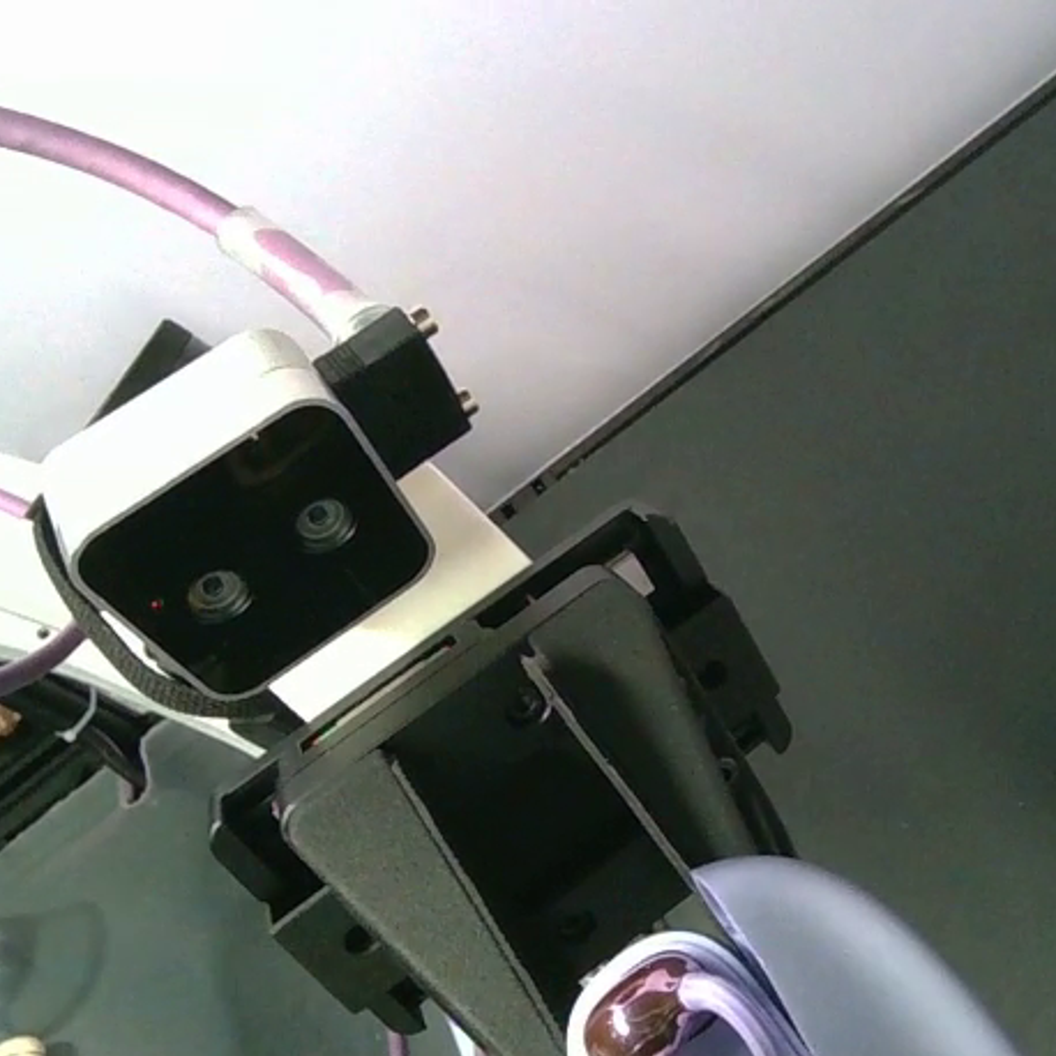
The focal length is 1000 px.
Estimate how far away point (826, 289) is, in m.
0.72
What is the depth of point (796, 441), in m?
0.66
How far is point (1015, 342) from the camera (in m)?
0.62
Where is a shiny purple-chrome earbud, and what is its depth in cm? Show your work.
Position in the image: (642, 1024)
Edges: (613, 986), (676, 1050)
Size in the image = √((676 − 613)² + (1050 − 986)²) = 90 px
True size ≈ 1.1 cm
Depth = focal length × true size ÷ size in the image = 1000 × 1.1 ÷ 90 = 12.2 cm
